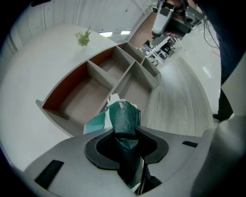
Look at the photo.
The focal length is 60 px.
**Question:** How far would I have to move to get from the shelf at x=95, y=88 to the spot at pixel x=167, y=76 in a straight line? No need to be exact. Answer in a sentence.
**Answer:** A straight line from the shelf at x=95, y=88 to the spot at pixel x=167, y=76 would be 65cm long.

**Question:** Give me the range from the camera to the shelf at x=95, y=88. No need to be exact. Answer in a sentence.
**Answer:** The camera sees the shelf at x=95, y=88 at a depth of 36cm.

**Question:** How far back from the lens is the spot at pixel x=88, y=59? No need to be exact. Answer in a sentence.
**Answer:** The depth of the spot at pixel x=88, y=59 is 25cm.

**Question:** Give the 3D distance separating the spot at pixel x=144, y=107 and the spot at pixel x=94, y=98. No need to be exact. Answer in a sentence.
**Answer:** The distance separating the spot at pixel x=144, y=107 and the spot at pixel x=94, y=98 is roughly 42cm.

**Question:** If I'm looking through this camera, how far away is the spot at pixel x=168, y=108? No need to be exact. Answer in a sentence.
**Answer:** The photo places the spot at pixel x=168, y=108 at a depth of 31cm.

